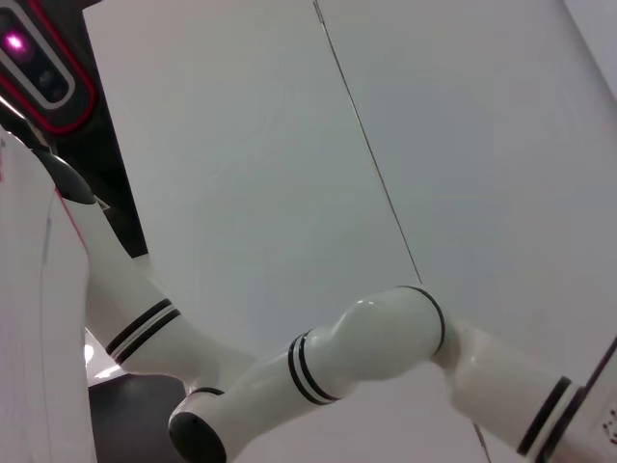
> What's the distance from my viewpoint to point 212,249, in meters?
About 0.954 m.
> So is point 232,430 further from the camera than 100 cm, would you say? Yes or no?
no
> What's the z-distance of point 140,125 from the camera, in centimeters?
It's 102.6 cm away.
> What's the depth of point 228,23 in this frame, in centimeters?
100.4 cm.
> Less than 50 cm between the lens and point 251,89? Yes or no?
no
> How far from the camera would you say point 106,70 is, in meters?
Maybe 1.058 m.
